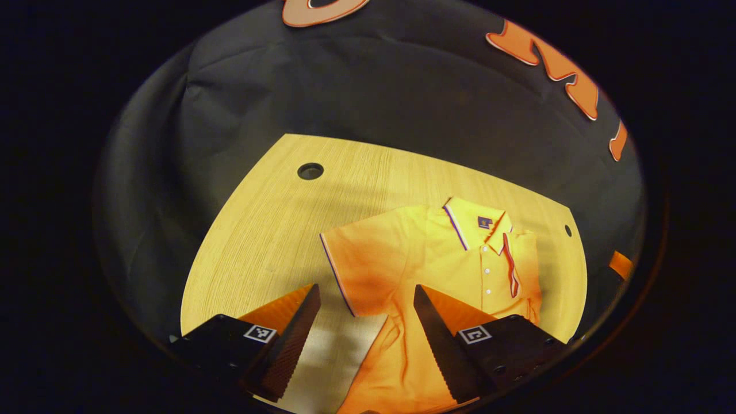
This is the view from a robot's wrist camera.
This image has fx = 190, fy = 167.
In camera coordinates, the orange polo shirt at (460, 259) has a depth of 27.7 cm.
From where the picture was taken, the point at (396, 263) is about 26.7 cm away.
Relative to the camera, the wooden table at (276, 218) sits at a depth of 28.3 cm.
